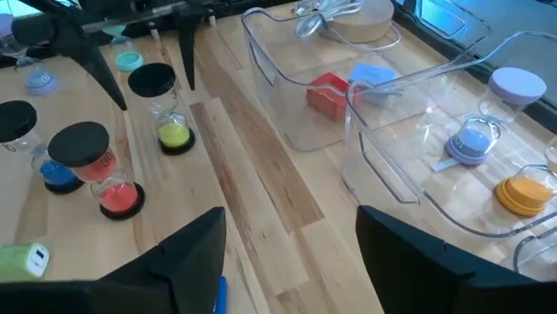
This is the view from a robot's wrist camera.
L/R of the upright yellow-sand hourglass at [173, 130] w.r.t. gripper: left
remaining stroke from the jaw tips to the upright yellow-sand hourglass at [173, 130]: 24 cm
